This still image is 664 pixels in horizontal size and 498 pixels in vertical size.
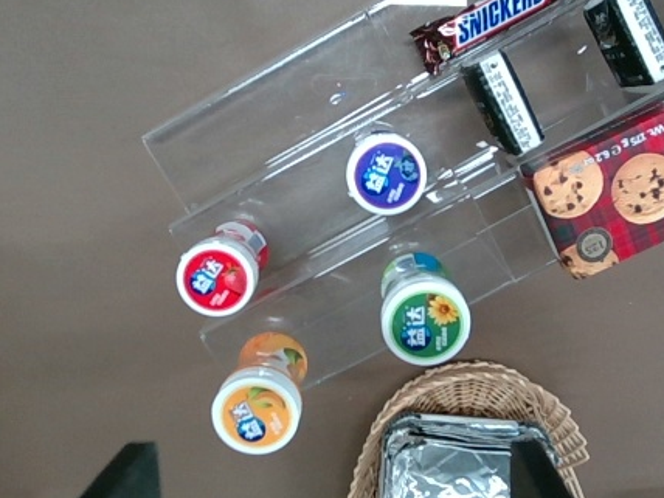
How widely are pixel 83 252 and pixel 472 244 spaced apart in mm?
365

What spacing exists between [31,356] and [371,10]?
1.526 ft

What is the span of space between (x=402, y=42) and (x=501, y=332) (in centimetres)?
29.2

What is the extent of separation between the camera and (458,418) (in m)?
0.583

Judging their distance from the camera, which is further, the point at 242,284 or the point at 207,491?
the point at 207,491

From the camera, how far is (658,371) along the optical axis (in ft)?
1.968

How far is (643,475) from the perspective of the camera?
0.631m

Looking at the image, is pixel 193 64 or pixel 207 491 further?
pixel 207 491

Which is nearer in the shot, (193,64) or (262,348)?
(262,348)

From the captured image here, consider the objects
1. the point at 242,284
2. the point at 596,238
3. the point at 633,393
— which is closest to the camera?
the point at 596,238

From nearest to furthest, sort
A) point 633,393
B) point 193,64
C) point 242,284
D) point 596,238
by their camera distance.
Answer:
point 596,238 → point 242,284 → point 193,64 → point 633,393

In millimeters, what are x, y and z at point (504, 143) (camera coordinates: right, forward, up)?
(125, 435, 76)

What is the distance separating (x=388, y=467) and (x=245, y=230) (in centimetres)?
25.2

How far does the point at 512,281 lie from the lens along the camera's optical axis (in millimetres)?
543

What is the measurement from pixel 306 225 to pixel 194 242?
0.335ft

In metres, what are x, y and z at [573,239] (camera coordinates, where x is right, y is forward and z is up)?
(0.156, 0.387, 0.006)

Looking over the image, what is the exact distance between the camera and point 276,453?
0.638 metres

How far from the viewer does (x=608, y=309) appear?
1.922ft

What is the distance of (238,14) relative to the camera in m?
0.546

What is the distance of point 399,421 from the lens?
1.910ft

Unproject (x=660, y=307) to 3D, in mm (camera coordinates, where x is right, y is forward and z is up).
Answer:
(321, 583, -58)

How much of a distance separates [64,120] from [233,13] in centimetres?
18.1

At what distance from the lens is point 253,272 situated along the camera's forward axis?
1.396 ft
